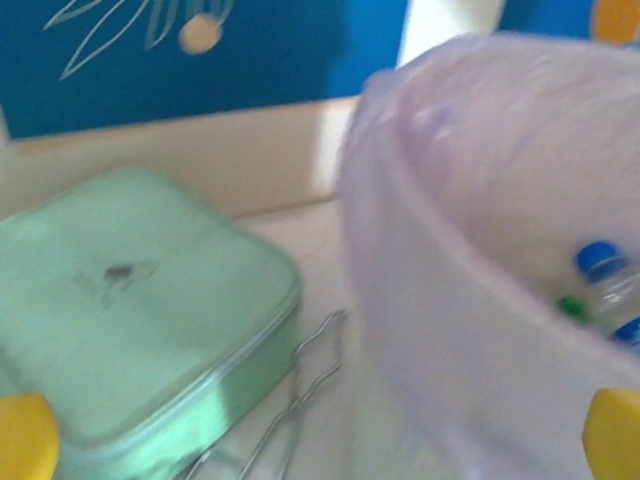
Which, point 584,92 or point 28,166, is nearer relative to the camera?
point 584,92

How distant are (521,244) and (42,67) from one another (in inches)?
17.02

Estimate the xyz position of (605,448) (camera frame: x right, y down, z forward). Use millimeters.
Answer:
(48, 35, 90)

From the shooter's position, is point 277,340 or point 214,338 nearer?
point 214,338

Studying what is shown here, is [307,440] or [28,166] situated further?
[28,166]

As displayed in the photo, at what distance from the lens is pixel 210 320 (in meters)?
0.402

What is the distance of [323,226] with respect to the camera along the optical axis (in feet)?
2.069

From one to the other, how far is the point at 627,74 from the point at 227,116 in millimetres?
375

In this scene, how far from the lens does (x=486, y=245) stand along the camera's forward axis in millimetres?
406

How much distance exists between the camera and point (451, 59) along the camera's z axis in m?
0.290

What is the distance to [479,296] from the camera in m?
0.164

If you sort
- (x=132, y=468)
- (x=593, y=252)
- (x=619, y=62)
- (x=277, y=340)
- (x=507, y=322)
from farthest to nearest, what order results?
(x=277, y=340) → (x=593, y=252) → (x=132, y=468) → (x=619, y=62) → (x=507, y=322)

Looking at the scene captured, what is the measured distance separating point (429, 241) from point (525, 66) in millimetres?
196

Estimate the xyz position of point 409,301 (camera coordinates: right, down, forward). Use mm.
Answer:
(33, 23, 200)

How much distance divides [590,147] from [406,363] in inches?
9.12

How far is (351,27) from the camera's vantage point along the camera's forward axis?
550mm

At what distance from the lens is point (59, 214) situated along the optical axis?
1.554 feet

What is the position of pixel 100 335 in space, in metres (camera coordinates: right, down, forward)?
(-0.160, 0.069, 0.382)

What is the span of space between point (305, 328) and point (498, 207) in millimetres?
220

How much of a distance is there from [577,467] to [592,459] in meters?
0.085

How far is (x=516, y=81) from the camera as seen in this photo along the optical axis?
324 millimetres

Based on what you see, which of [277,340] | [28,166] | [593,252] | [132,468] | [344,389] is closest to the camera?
[132,468]

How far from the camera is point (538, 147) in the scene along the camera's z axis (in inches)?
14.11
